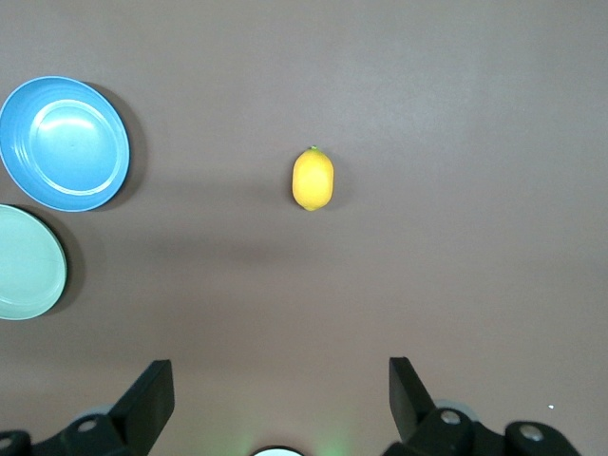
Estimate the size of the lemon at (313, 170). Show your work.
Physical span ≈ 9.3 cm
Edges: (313, 146), (313, 210)
Apparent span = 210 - 146 = 64 px
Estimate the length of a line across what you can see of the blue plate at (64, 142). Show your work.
Physical span ≈ 19.6 cm
Edges: (64, 78), (64, 210)
Apparent span = 210 - 78 = 132 px
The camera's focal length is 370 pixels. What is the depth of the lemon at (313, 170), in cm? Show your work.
Distance = focal length · physical span / apparent span = 370 · 9.3 / 64 = 53.8 cm
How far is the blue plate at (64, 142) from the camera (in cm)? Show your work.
Distance = focal length · physical span / apparent span = 370 · 19.6 / 132 = 54.9 cm
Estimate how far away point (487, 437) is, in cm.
10.3
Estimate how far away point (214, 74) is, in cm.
53.6
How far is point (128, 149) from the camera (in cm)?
55.1
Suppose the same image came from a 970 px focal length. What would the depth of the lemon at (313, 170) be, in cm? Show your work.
Distance = focal length · physical span / apparent span = 970 · 9.3 / 64 = 141.0 cm
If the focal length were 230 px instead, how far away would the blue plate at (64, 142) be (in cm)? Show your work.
Distance = focal length · physical span / apparent span = 230 · 19.6 / 132 = 34.2 cm
